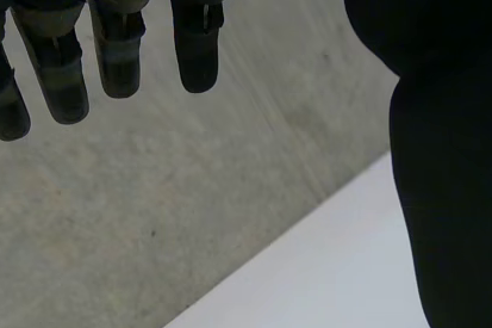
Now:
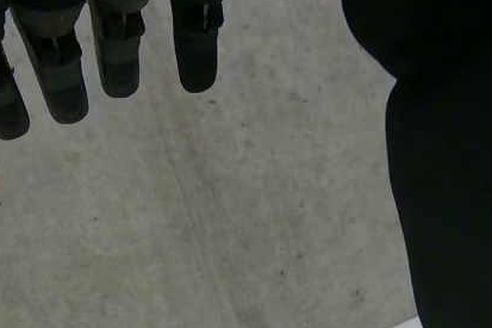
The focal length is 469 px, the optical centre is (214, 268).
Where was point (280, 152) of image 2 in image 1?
out of view
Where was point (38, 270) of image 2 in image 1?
[44, 117]
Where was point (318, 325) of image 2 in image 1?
[380, 108]
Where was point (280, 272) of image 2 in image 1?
[322, 54]
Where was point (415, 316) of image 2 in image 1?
hidden
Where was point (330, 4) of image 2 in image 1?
out of view
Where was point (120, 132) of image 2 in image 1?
out of view
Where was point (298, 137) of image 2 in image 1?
out of view
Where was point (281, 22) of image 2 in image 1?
out of view
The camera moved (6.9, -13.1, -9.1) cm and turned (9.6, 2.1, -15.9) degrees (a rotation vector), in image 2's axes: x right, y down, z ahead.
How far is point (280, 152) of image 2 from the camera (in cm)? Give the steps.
Same point in image 1: out of view, so can't triangulate
Depth by eye ≈ 70.9 cm
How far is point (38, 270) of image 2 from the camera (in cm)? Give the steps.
Same point in image 1: (44, 117)
Lens distortion: small
Corrected for the turn = (44, 117) rotated by (-9.6, -2.1, 15.9) degrees = (69, 157)
Shift in y = 157 − 270 = -113 px
Pixels from centre = 157 − 268 = -111 px
Depth = (focal length × move down − pixels from centre × move ahead) ÷ shift = (469 × (-13.1) − (-111) × (-9.1)) ÷ (-113) = (-6143.9 − 1010.1) ÷ (-113) = -7154 ÷ (-113) = 63.3 cm
